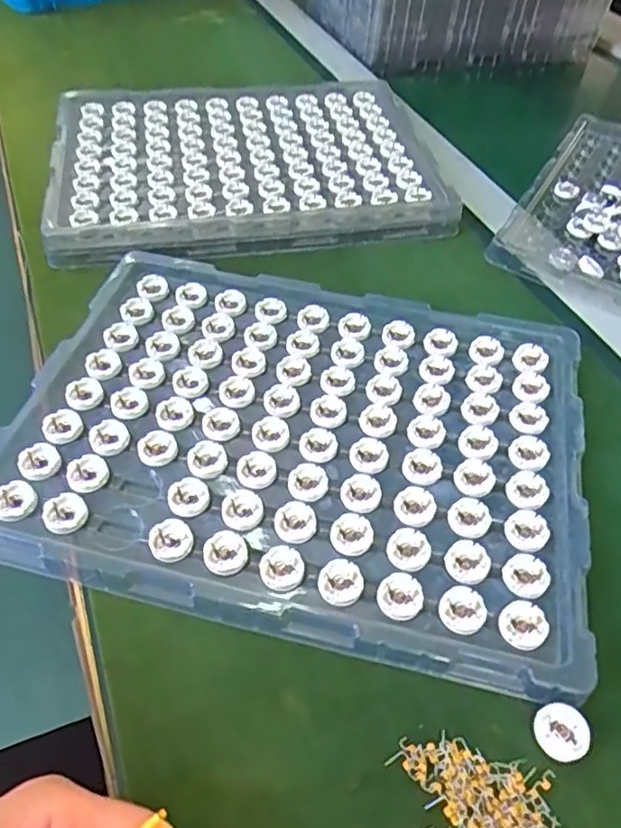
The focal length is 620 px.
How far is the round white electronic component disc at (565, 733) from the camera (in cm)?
28.4
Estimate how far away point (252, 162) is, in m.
0.569
